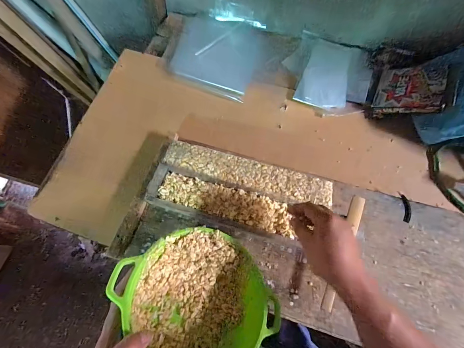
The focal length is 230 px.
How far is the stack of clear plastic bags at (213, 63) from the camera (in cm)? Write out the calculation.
Edges: (173, 36), (255, 68)
Physical span ≈ 25.9 cm
Apparent span = √((255 − 173)² + (68 − 36)²) = 88 px
Distance = focal length × physical span / apparent span = 230 × 25.9 / 88 = 67.7 cm
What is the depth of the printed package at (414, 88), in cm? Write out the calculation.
Edges: (375, 92), (446, 88)
Physical span ≈ 17.4 cm
Apparent span = √((446 − 375)² + (92 − 88)²) = 71 px
Distance = focal length × physical span / apparent span = 230 × 17.4 / 71 = 56.4 cm
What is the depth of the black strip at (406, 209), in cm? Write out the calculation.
Edges: (403, 194), (408, 223)
Physical span ≈ 6.3 cm
Apparent span = √((408 − 403)² + (223 − 194)²) = 29 px
Distance = focal length × physical span / apparent span = 230 × 6.3 / 29 = 50.0 cm
